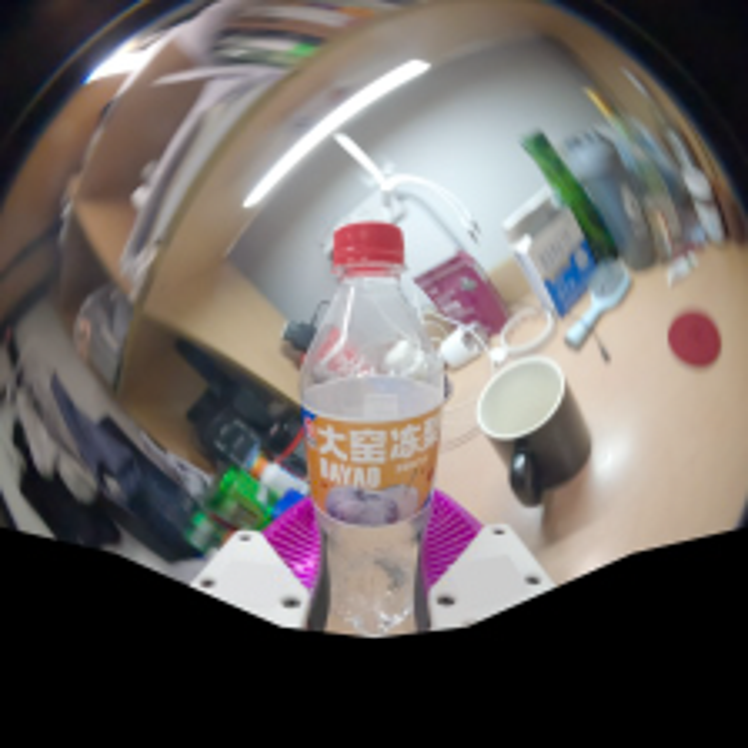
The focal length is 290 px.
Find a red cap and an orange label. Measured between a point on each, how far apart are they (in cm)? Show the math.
Red cap: pixel (372, 242), depth ≈ 8.9 cm
Orange label: pixel (375, 472), depth ≈ 8.7 cm
Difference in the image plane ≈ 7.4 cm
Depth difference = 8.9 - 8.7 = 0.2 cm
Total distance = √(difference in the image plane² + depth difference²) = √(7.4² + 0.2²) = 7.4 cm
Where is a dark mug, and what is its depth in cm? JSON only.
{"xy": [529, 412], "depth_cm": 27.3}
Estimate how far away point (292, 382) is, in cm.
55.2
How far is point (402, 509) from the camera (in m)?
0.09
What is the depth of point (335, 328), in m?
0.09
